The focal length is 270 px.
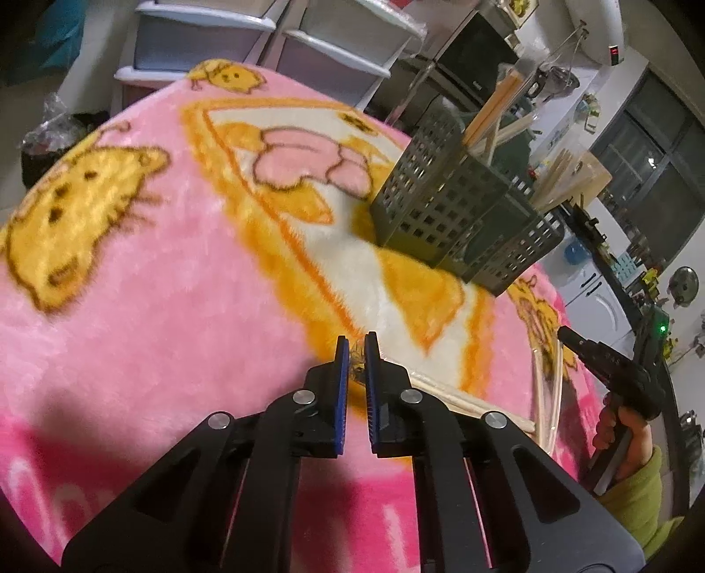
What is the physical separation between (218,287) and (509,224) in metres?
0.236

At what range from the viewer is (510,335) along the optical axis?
0.254 meters

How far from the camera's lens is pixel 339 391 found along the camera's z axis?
82 mm

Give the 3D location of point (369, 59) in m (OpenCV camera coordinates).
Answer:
(0.048, -0.599, 0.553)

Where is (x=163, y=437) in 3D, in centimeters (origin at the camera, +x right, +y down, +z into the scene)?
(-7.4, 6.2, 7.4)

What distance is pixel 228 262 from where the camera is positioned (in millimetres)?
142

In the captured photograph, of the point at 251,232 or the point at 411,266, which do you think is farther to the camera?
the point at 411,266

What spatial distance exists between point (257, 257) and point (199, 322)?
56mm

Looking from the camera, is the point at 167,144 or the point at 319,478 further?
the point at 167,144

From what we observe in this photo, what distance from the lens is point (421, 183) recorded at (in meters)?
0.190

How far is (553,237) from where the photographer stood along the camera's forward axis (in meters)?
0.225

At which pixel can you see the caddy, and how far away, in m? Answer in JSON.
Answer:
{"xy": [445, 211], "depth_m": 0.205}

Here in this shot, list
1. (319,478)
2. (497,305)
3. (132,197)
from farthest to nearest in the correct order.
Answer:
(497,305)
(132,197)
(319,478)

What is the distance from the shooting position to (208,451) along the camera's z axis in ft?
0.172

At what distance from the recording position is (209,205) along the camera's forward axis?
15.9 centimetres

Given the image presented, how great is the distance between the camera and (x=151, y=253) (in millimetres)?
118

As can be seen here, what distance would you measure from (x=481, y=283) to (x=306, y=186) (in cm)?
20.9

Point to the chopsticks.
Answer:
[484, 407]

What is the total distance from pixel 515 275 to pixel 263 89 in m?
0.484
